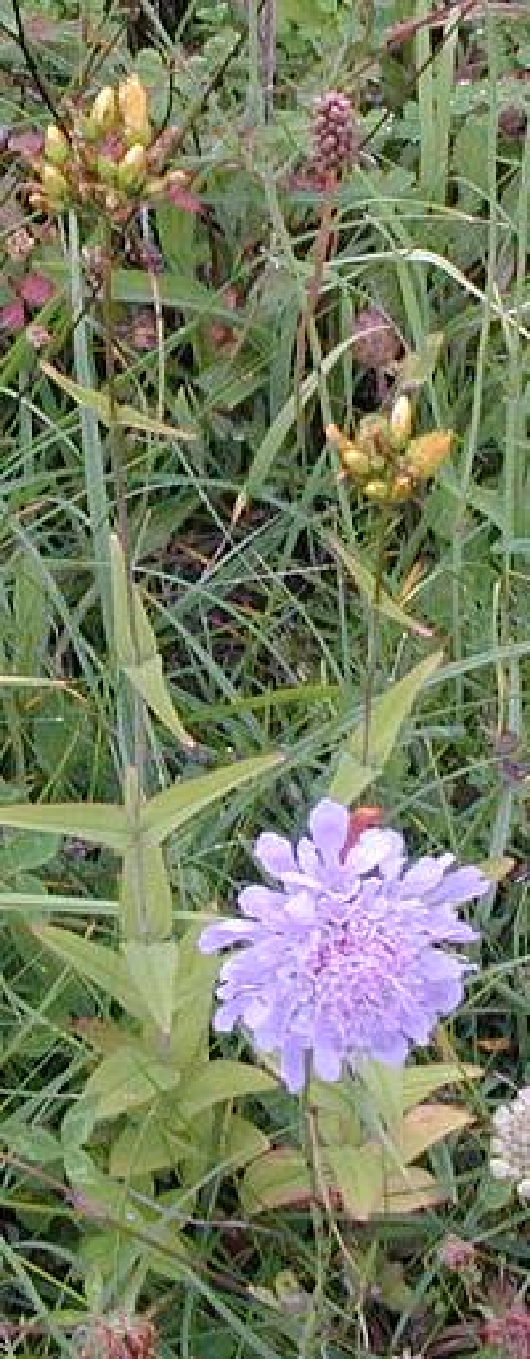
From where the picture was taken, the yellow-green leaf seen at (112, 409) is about 45.2 centimeters away.
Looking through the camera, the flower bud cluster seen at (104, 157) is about 44.5 centimeters away.
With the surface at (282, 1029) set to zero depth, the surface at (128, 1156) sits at 9.3 centimeters.
